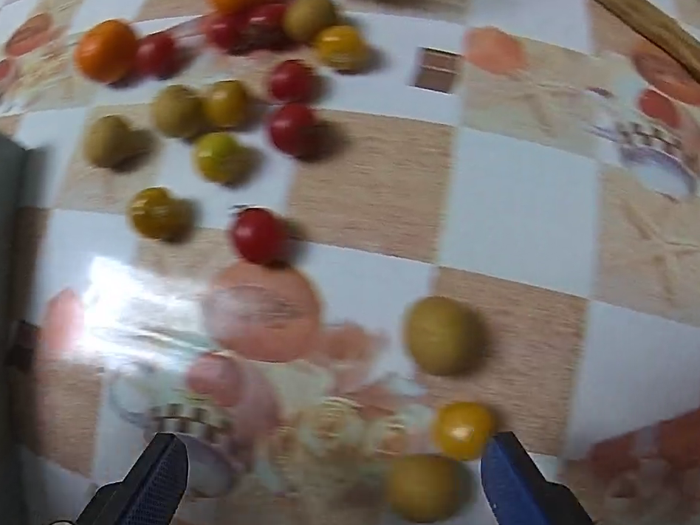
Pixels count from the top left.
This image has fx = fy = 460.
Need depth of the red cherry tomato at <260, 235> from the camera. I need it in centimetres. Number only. 16.9
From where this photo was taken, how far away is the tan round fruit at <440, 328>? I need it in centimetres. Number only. 14.9
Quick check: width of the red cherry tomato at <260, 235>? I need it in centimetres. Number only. 2.2
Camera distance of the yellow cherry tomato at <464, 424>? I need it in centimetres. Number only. 15.1
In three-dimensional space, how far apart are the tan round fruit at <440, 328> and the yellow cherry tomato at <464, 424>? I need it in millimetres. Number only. 35
